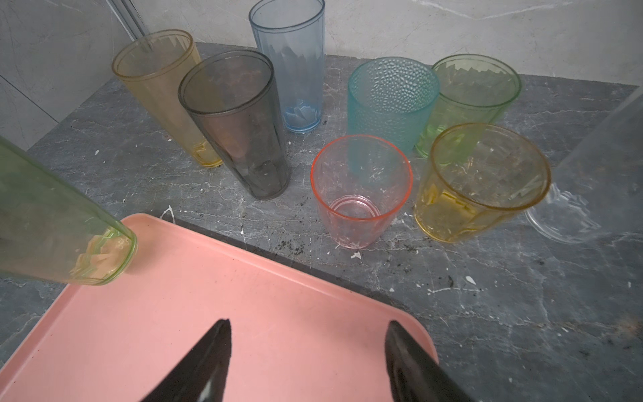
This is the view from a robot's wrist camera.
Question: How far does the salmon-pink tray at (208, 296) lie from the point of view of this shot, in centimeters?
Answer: 24.0 centimeters

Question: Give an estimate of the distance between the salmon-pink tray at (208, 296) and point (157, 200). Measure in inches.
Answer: 6.3 inches

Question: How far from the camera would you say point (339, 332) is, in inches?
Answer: 8.3 inches

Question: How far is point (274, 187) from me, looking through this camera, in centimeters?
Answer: 27.6 centimeters

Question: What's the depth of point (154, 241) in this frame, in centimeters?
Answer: 28.1 centimeters

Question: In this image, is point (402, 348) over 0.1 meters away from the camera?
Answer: nope

